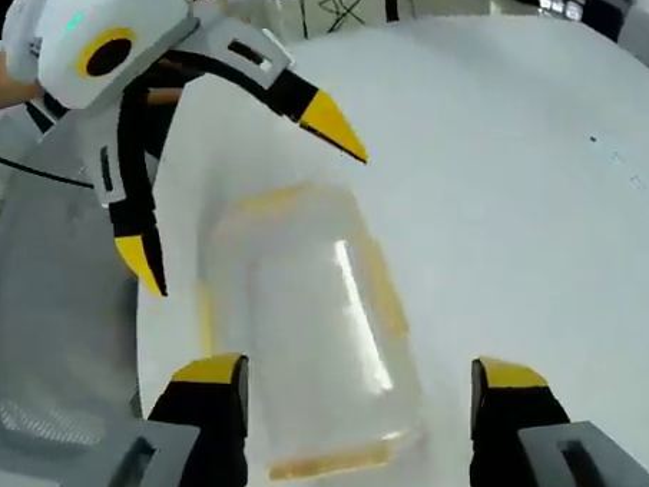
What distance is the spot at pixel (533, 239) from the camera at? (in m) Approximately 0.227 m.
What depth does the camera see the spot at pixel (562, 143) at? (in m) Approximately 0.275 m.
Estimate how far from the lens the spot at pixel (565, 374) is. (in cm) Approximately 16.3 cm.
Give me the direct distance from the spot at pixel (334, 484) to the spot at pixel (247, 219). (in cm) Approximately 25.5 cm.
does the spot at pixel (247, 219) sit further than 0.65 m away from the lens No.
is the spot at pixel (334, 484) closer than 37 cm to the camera Yes.
